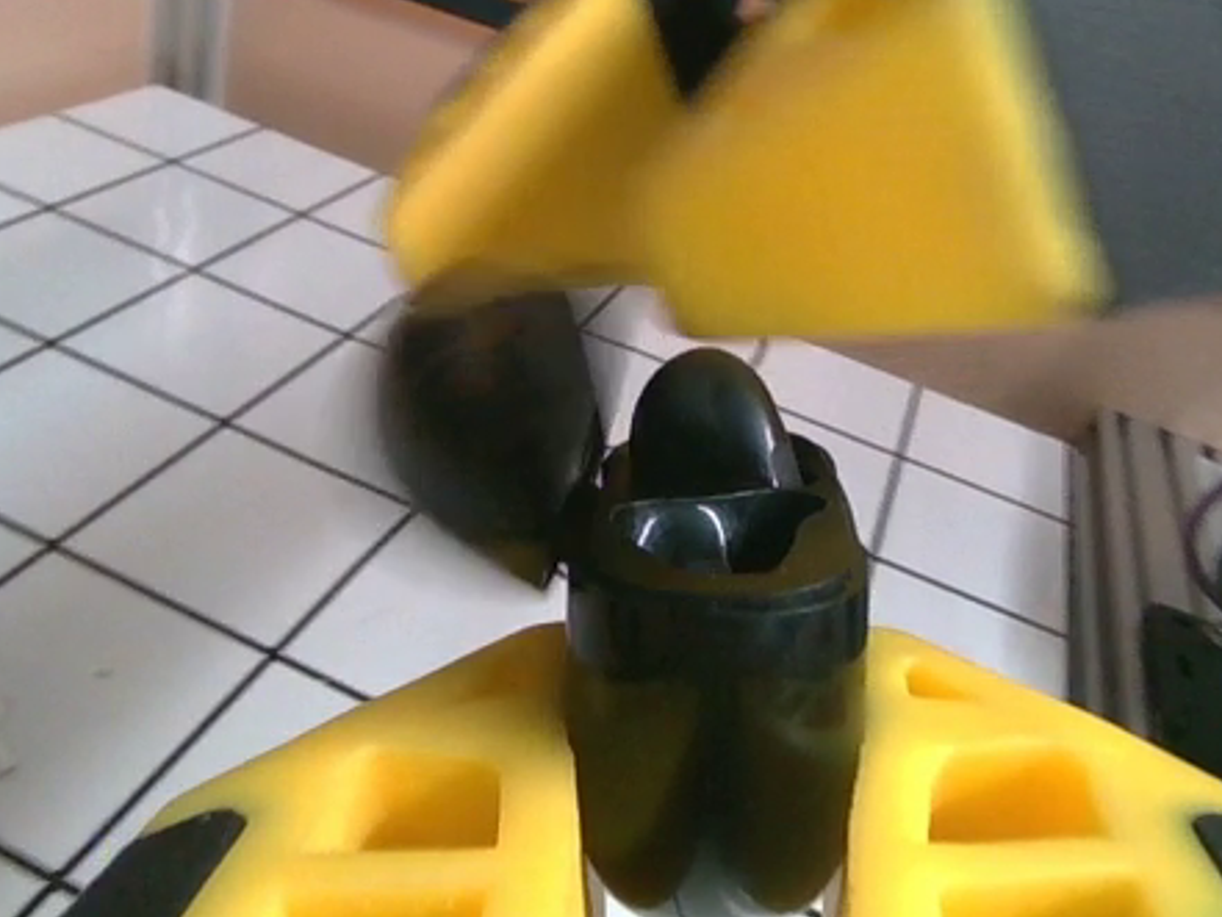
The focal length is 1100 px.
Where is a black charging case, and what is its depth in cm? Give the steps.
Position in the image: (716, 705)
Opposite edges: (572, 641), (865, 641)
Size in pixels = 865 - 572 = 293 px
Physical size ≈ 1.8 cm
Distance = focal length * physical size / size in pixels = 1100 * 1.8 / 293 = 6.8 cm
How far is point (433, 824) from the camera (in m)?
0.069
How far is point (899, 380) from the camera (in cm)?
70.6
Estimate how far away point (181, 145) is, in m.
0.738
